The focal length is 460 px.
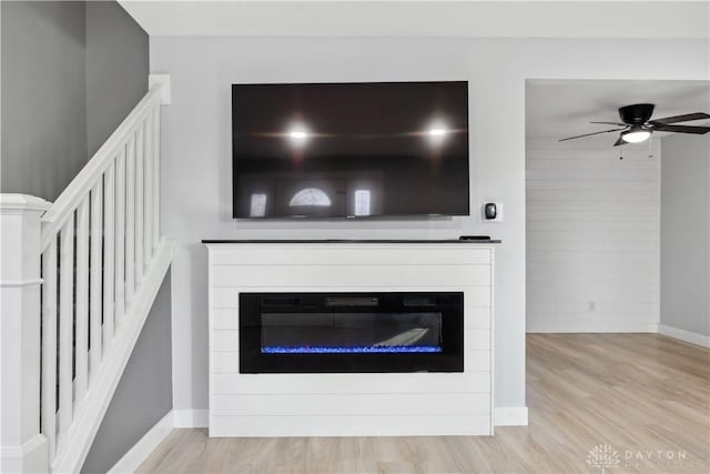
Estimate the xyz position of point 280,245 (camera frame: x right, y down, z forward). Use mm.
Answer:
(-420, 50, 2578)

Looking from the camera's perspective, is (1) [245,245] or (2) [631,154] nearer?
(1) [245,245]

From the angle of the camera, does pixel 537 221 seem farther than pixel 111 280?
Yes

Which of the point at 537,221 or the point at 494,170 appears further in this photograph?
the point at 537,221

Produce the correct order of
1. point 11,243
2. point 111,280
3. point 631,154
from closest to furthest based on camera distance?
point 11,243 → point 111,280 → point 631,154

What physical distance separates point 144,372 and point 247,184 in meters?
1.16

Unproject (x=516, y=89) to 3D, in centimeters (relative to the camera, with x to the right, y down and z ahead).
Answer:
(97, -89, 277)

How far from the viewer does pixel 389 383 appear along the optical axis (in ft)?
8.48

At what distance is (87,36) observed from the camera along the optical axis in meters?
2.42

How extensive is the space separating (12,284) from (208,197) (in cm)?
145

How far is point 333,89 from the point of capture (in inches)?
106

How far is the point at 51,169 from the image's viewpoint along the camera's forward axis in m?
2.08

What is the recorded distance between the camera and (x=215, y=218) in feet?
9.08

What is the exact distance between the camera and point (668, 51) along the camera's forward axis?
2.82 m

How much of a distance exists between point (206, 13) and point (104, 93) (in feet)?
2.28

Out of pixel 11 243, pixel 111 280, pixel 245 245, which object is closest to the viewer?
pixel 11 243

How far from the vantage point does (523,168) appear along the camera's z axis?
9.09ft

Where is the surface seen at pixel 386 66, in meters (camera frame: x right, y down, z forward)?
(0.19, -1.03, 2.78)

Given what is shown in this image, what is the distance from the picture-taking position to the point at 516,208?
2.79 metres

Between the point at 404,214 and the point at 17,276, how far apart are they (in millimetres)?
1859

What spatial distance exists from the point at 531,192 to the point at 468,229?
10.7 feet

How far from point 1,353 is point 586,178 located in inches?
231

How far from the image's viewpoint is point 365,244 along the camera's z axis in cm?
258
